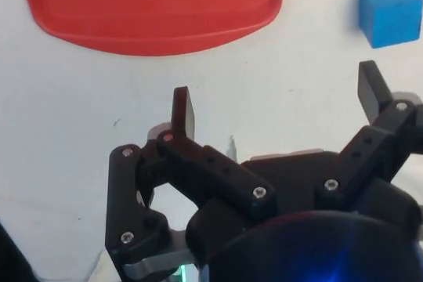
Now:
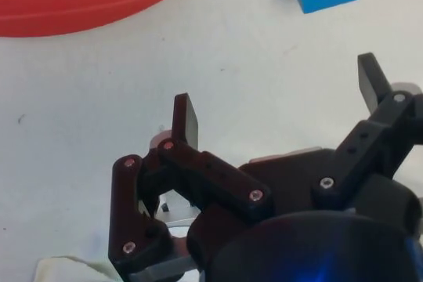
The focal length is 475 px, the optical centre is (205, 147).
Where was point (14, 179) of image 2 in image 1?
[98, 175]
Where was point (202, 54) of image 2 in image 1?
[277, 76]
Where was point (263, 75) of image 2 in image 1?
[325, 97]
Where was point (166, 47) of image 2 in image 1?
[248, 69]
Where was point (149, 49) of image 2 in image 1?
[234, 70]
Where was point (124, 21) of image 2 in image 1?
[218, 46]
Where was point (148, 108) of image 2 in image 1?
[223, 119]
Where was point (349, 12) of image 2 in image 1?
[405, 48]
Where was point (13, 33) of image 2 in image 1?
[134, 52]
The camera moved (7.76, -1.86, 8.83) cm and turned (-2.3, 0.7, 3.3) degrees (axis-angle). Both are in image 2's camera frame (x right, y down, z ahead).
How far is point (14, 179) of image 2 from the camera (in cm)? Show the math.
In image 1: (98, 175)
Lens distortion: small
Corrected for the turn = (98, 175) rotated by (2.3, -0.7, -3.3) degrees = (93, 162)
Disparity in x = 93 - 14 = 79 px
Pixels from centre = 93 - 205 = -112 px
Depth = (focal length × move right - pixels from centre × move ahead) / disparity = (475 × 7.76 - (-112) × 8.83) / 79 = (3686 - (-988.96)) / 79 = 4674.96 / 79 = 59.2 cm
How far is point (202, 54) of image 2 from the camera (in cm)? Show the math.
In image 1: (277, 76)
Lens distortion: small
Corrected for the turn = (277, 76) rotated by (2.3, -0.7, -3.3) degrees = (267, 53)
Disparity in x = 267 - 202 = 65 px
Pixels from centre = 267 - 205 = 62 px
Depth = (focal length × move right - pixels from centre × move ahead) / disparity = (475 × 7.76 - 62 × 8.83) / 65 = (3686 - 547.46) / 65 = 3138.54 / 65 = 48.3 cm
